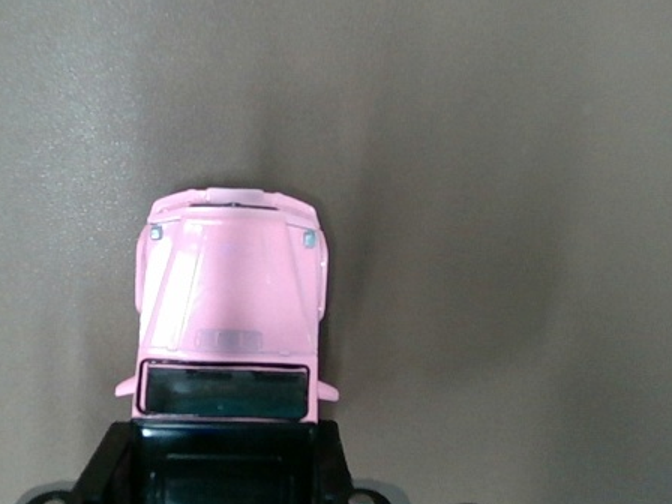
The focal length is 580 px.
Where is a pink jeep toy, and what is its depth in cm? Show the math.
Position in the image: (231, 261)
Opposite edges: (225, 418), (232, 190)
Size in pixels = √((232 − 225)² + (418 − 190)²) = 228 px
True size ≈ 5.7 cm
Depth = focal length × true size ÷ size in pixels = 580 × 5.7 ÷ 228 = 14.5 cm
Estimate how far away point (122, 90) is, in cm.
16.7
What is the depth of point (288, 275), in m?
0.145
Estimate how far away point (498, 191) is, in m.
0.176
